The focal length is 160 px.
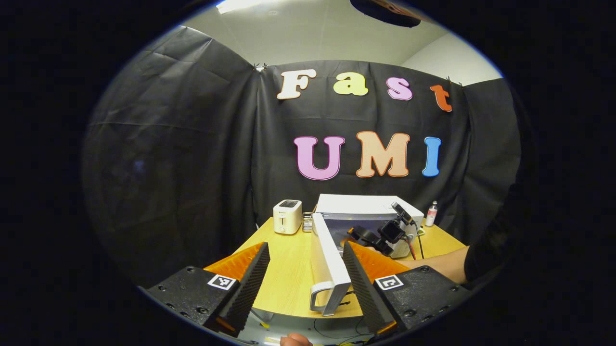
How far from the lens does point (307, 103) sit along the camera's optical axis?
0.898 m

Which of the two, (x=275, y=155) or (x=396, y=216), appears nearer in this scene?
(x=396, y=216)

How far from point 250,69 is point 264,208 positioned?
1.166 m

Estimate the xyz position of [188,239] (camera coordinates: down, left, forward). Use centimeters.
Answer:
(31.0, 51.8, 46.6)

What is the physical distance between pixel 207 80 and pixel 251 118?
1.436ft

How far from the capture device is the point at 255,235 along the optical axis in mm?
676

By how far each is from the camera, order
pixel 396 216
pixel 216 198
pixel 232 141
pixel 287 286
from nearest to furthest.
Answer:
pixel 287 286, pixel 396 216, pixel 216 198, pixel 232 141

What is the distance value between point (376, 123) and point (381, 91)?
0.280 metres

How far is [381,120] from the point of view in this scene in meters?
0.810

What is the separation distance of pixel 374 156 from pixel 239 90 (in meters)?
0.969

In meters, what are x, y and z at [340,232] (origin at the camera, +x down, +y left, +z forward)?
(0.215, -0.112, 0.477)

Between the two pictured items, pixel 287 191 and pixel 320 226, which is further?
pixel 287 191

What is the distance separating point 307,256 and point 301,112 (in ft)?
2.992

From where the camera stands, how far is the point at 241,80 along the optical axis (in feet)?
2.509

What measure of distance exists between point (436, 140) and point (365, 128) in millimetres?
516

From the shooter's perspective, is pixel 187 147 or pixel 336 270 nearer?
pixel 336 270

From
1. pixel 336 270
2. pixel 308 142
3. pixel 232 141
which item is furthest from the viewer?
pixel 308 142

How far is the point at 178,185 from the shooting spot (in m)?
0.459

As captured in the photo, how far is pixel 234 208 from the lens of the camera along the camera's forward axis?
0.807 m

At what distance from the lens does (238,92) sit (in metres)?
0.768

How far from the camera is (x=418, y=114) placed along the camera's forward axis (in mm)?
723

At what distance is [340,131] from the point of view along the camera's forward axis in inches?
34.48

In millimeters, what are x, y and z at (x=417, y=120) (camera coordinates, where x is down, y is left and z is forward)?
(-402, -702, 732)
